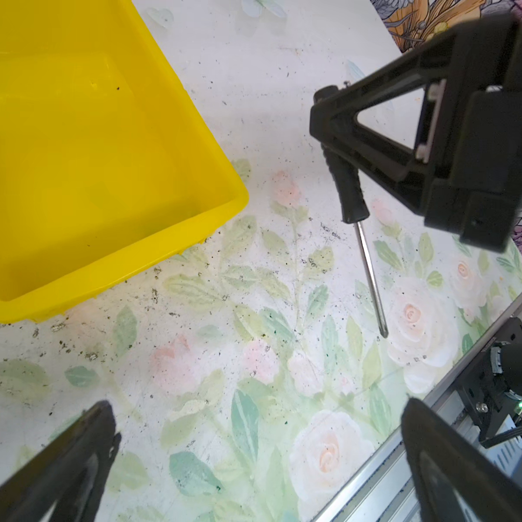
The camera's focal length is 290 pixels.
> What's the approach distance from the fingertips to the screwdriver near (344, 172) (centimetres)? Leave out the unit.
10.6
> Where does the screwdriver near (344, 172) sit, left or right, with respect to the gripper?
right
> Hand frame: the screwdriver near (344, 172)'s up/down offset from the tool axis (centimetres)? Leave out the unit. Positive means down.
-5.0
